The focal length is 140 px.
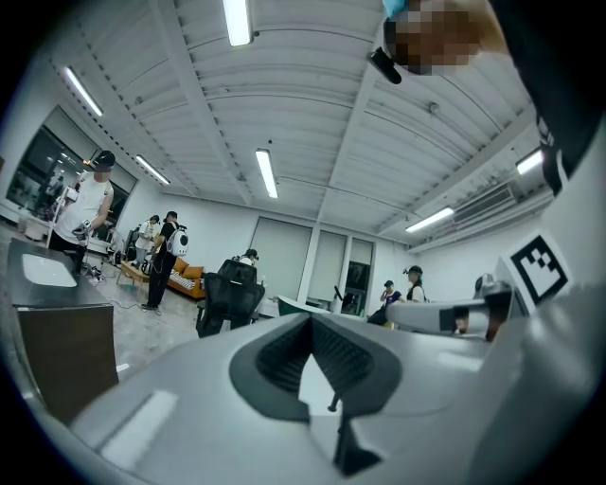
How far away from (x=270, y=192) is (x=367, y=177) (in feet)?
5.69

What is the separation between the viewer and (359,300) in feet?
11.60

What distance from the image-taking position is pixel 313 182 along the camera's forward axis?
8.280 feet

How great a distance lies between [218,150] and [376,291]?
14.763 feet

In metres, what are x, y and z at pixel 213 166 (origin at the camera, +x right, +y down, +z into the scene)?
(-1.912, -1.582, 2.438)

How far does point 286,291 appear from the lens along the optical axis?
340.0cm

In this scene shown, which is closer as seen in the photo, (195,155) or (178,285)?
(195,155)

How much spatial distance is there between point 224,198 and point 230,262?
3.31 meters

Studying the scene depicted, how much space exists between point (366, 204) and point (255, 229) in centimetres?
282.4

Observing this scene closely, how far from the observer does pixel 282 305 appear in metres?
2.60

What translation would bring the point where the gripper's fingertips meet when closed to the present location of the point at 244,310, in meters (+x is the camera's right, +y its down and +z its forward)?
(-0.537, 0.534, 0.999)

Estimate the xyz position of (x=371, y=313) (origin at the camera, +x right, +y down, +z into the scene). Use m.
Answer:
(1.679, 1.809, 3.239)

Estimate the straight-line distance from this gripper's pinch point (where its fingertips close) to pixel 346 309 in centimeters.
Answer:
389.5

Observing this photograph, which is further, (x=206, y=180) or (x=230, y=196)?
(x=230, y=196)

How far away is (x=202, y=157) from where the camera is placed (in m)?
2.19

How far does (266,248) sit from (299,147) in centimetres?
253.2

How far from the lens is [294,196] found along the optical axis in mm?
3128

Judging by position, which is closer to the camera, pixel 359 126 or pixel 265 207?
pixel 359 126

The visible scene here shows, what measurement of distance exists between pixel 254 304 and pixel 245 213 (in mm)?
3174

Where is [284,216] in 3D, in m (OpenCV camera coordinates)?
(-0.590, -0.720, 3.856)

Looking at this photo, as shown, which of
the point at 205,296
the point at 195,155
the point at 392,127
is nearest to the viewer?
the point at 205,296

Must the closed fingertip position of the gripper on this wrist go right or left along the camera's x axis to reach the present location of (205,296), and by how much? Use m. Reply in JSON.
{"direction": "left", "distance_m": 0.845}

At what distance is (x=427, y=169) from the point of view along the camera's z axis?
5.066ft

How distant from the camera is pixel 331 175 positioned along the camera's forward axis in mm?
2043

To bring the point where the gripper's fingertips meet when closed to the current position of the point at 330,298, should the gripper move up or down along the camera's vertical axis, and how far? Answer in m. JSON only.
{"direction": "down", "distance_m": 1.380}

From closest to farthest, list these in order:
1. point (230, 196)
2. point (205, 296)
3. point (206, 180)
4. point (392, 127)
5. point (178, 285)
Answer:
1. point (205, 296)
2. point (392, 127)
3. point (178, 285)
4. point (206, 180)
5. point (230, 196)

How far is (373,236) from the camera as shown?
3.88m
